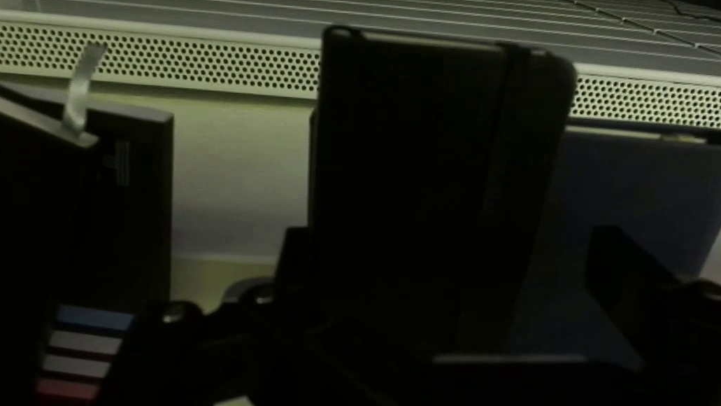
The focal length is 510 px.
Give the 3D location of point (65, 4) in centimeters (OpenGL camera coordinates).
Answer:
(-20.9, 14.0, -35.9)

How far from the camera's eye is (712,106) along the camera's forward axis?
0.364 metres

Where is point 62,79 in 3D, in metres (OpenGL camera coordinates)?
(-0.203, 0.084, -0.346)

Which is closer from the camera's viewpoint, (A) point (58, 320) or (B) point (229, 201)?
(A) point (58, 320)

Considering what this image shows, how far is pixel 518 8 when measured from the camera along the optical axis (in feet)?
2.051

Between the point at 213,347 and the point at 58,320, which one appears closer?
the point at 213,347

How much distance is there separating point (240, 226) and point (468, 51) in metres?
0.127

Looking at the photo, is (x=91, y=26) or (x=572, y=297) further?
(x=91, y=26)

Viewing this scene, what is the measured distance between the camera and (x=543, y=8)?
2.133ft

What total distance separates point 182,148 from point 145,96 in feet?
0.293

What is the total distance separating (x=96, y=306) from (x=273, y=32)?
21.7 centimetres

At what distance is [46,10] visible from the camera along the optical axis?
0.332 metres

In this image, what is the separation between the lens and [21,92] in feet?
0.518

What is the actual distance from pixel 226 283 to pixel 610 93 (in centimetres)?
29.5

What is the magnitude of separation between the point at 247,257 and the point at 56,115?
8.2 cm

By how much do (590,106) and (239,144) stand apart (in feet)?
0.799

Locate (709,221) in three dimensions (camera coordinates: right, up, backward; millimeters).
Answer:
(116, -6, -172)

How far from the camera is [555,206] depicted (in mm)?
169

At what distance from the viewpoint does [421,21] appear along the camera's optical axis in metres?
0.455

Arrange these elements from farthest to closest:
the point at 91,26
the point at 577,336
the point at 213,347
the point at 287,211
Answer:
the point at 91,26 > the point at 287,211 > the point at 577,336 > the point at 213,347

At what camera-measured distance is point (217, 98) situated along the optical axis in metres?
0.354

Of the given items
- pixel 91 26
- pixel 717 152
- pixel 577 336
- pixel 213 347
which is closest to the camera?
pixel 213 347

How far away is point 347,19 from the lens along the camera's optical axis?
0.420m
